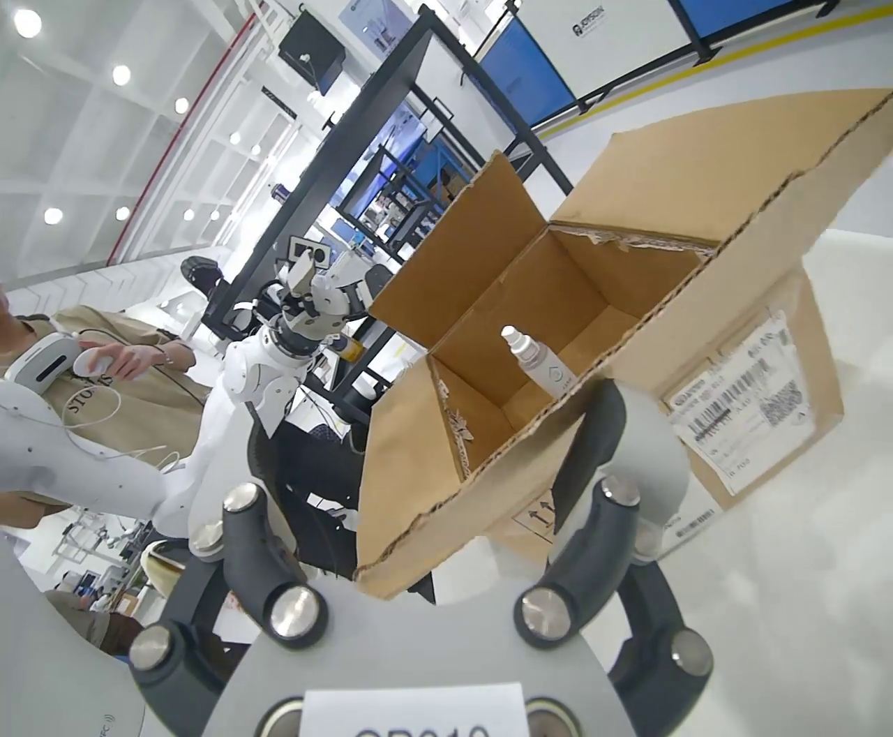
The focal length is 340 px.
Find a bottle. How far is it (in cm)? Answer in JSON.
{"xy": [533, 364], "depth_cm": 38.4}
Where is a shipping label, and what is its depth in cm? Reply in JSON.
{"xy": [748, 412], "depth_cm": 20.5}
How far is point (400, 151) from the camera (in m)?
2.988
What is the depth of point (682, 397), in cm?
19.2
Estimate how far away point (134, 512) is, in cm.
49.4
